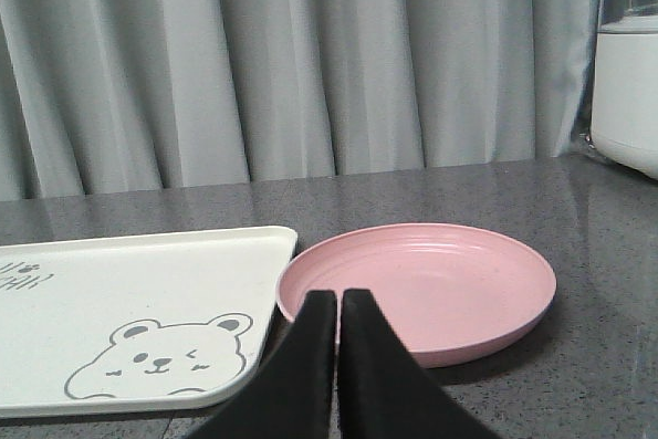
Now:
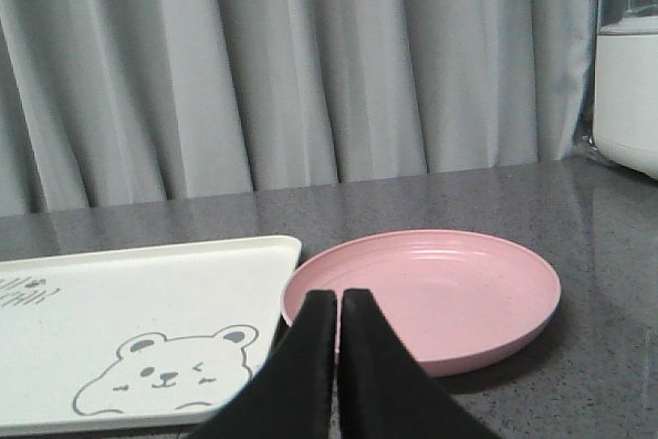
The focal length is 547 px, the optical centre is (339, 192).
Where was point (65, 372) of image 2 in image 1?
[58, 356]
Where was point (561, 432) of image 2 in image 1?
[552, 424]
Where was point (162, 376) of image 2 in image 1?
[155, 362]
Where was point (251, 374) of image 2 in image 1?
[245, 362]
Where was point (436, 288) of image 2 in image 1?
[431, 280]
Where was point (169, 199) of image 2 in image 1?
[165, 188]
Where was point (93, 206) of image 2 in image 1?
[88, 193]
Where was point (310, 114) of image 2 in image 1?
[308, 106]
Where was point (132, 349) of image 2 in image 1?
[125, 335]
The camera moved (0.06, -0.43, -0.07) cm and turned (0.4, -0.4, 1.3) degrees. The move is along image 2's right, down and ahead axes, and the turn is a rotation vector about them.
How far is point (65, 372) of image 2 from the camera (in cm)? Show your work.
Same point in image 1: (58, 356)
Lens distortion: small
With the camera's turn undone = (58, 356) rotated by (-0.4, 0.4, -1.3) degrees = (66, 366)
Disparity in y = 366 − 372 = -6 px, too small to triangulate
Estimated depth ≈ 38.7 cm
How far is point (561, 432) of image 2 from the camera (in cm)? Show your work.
Same point in image 1: (552, 424)
Lens distortion: small
With the camera's turn undone = (552, 424) rotated by (-0.4, 0.4, -1.3) degrees = (562, 424)
Disparity in y = 424 − 432 = -8 px, too small to triangulate
Estimated depth ≈ 28.4 cm
